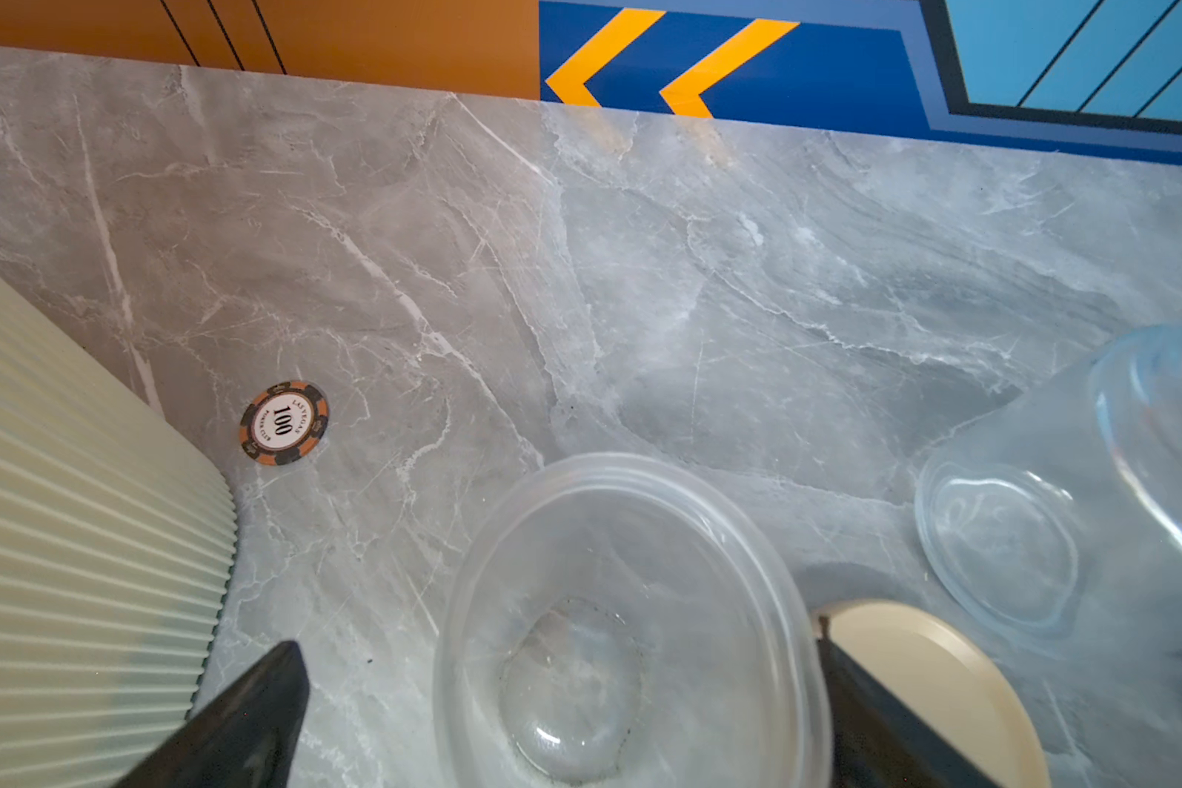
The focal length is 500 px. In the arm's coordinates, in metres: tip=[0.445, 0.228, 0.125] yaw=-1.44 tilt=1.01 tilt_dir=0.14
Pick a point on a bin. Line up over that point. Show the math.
Bin: at (12, 527)
Going straight down, the gripper lands at: (561, 689)
Offset right in the picture ≈ -0.124 m
Offset up in the picture ≈ 0.025 m
Picture right, in the arm's axes = (cos(yaw), sin(yaw)) = (cos(-1.44), sin(-1.44)) = (0.130, -0.991)
Picture up, in the arm's axes = (-sin(yaw), cos(yaw)) = (0.991, 0.130)
Move = offset right × picture right + offset up × picture up = -0.124 × (0.130, -0.991) + 0.025 × (0.991, 0.130) = (0.009, 0.126) m
Goal = tip + move = (0.445, 0.228) + (0.009, 0.126) = (0.454, 0.354) m
Length of the move = √(0.009² + 0.126²) = 0.126 m
Lined up before moving (within 0.02 m)? 0.126 ≥ 0.02, so no
